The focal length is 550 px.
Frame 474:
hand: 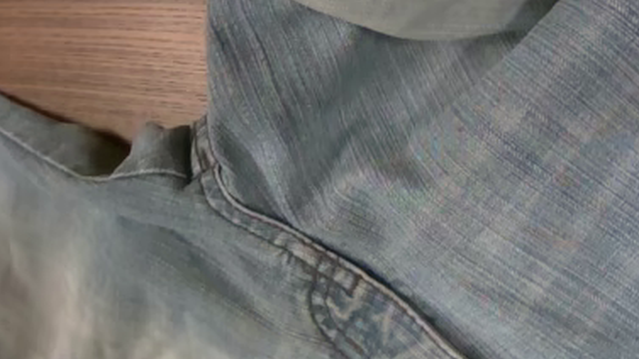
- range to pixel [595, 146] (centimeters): 17.5
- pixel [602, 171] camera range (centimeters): 17.5
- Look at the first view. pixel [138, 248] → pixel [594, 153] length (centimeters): 20.1
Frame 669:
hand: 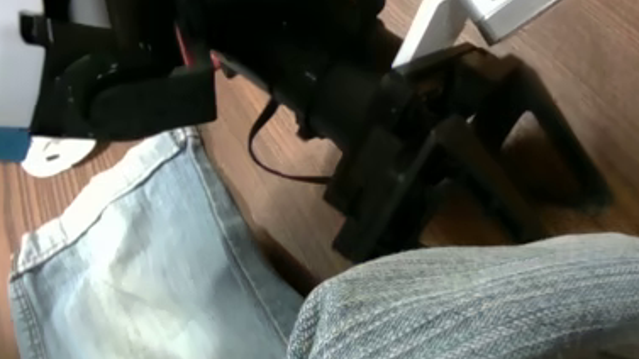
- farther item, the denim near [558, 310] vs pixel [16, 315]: pixel [16, 315]
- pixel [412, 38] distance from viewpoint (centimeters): 21.8
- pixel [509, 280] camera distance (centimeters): 9.2
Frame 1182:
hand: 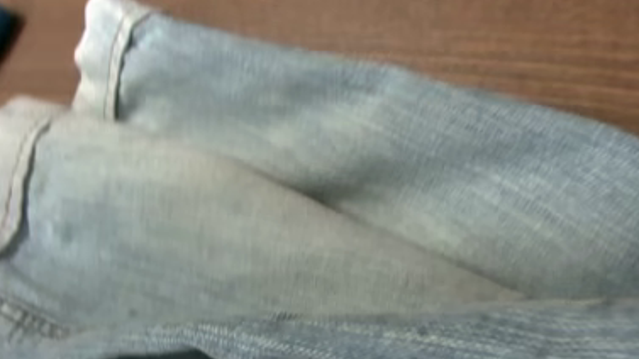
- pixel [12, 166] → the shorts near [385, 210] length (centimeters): 15.1
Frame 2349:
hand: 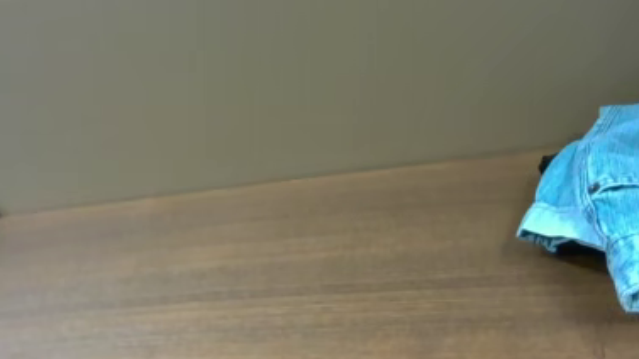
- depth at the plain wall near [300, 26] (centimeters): 56.5
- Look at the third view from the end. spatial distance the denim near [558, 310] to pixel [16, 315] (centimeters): 45.8
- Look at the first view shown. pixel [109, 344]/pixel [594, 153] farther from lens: pixel [109, 344]
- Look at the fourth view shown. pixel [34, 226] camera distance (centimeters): 70.9
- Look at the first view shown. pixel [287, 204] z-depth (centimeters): 22.7
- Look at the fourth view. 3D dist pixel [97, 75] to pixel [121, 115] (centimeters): 5.3
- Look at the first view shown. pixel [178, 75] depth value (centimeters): 24.8
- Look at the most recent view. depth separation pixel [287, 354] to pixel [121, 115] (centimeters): 27.4
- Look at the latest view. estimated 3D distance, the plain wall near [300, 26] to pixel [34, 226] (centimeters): 43.3
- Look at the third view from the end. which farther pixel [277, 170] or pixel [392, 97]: pixel [277, 170]
